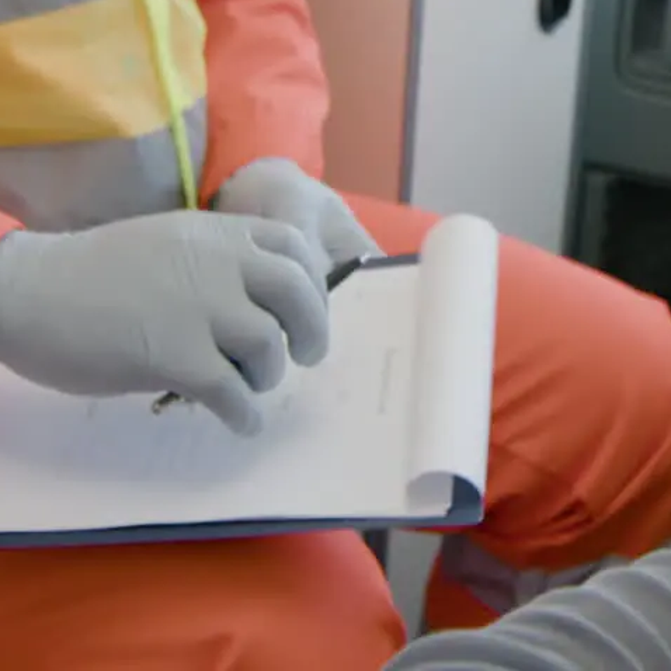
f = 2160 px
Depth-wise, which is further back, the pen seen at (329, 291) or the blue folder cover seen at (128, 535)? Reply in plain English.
The pen is the more distant one.
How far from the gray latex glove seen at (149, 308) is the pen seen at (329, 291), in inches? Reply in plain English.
Looks like 5 inches.
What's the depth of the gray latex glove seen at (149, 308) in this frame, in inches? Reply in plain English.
37 inches, roughly.
